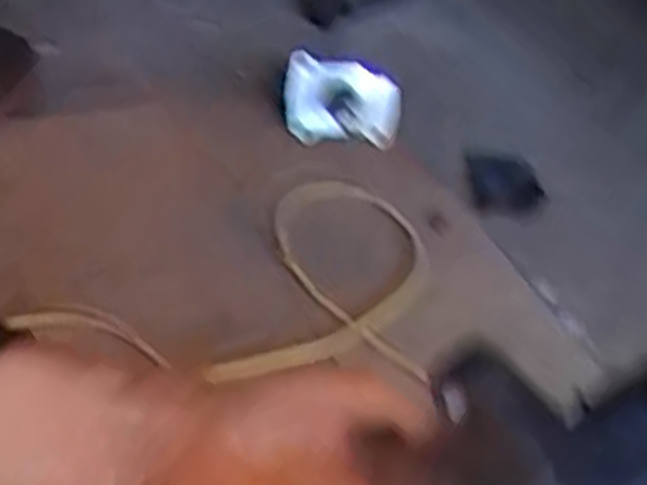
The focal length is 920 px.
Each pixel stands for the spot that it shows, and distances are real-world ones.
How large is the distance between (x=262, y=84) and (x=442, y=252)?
0.368 m

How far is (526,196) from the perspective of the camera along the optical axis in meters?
1.154

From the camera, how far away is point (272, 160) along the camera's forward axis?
112.4 centimetres

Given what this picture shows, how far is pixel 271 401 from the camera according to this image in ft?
1.144

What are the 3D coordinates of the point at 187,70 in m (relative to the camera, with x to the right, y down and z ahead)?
(-0.193, -0.243, 1.295)

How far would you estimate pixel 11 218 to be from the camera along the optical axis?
3.638 feet

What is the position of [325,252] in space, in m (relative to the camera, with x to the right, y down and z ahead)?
(0.003, 0.011, 1.001)

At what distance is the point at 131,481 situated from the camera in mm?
346

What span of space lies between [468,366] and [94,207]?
928 mm

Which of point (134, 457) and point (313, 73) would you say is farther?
point (313, 73)

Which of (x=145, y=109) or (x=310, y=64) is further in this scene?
(x=145, y=109)

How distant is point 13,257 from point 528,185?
63.2 centimetres

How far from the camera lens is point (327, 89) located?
114.1 centimetres

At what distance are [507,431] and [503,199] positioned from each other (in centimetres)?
97.9

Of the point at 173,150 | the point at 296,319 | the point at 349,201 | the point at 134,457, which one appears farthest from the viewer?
the point at 173,150

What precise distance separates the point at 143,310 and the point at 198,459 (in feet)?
2.326

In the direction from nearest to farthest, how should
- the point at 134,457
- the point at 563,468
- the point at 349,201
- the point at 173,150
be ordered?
the point at 563,468 → the point at 134,457 → the point at 349,201 → the point at 173,150

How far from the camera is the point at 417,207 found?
1.055 meters

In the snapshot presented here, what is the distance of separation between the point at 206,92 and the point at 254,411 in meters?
0.957

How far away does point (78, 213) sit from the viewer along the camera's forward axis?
1112mm

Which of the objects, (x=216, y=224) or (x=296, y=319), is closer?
(x=296, y=319)

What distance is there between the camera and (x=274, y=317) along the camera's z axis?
3.105 feet

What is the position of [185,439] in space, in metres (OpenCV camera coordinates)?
(-0.051, 0.074, 0.342)
